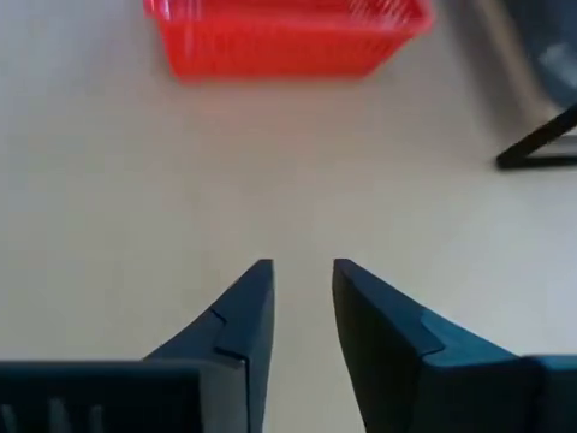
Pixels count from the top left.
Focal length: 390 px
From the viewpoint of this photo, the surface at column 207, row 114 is 22 cm away.
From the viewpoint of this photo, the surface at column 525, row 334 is 22 cm away.
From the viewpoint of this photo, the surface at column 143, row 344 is 17 cm away.
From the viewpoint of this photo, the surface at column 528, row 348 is 22 cm away.
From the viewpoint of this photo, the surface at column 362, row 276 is 10 cm away.
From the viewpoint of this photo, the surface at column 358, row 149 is 24 cm away.
